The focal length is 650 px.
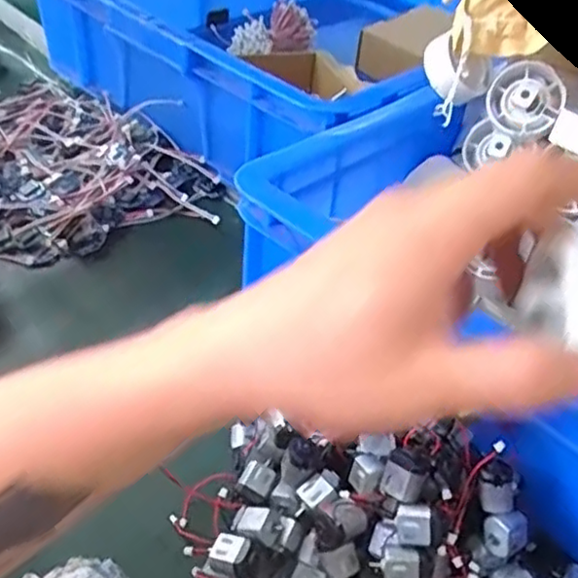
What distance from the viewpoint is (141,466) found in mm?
243

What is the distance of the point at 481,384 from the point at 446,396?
0.01 meters

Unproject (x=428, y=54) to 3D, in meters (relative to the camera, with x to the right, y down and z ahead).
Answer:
(0.108, -0.181, 0.499)

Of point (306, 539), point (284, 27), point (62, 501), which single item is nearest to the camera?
point (62, 501)

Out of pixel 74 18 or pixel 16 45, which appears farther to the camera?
pixel 16 45

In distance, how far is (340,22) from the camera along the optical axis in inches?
38.29

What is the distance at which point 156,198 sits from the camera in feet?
1.92

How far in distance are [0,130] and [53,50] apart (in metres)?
0.14

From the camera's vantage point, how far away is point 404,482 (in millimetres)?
313

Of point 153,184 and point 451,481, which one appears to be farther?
point 153,184

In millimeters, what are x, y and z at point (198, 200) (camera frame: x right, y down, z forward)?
(-81, -79, 583)

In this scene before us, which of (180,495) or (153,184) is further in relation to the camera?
(153,184)

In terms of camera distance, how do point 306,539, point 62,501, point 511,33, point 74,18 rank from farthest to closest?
point 74,18
point 511,33
point 306,539
point 62,501

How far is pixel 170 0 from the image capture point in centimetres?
78.7

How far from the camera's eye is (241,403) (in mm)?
214

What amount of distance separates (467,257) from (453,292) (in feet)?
0.04

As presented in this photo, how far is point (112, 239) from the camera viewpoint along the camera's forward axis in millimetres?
547

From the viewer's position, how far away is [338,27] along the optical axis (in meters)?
0.95

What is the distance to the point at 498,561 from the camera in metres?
0.33

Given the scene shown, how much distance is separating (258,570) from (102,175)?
0.37 metres

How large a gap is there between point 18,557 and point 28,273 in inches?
12.35

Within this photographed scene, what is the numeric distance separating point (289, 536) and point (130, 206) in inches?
13.01

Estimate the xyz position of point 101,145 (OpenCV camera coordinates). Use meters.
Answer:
(-0.173, -0.133, 0.600)
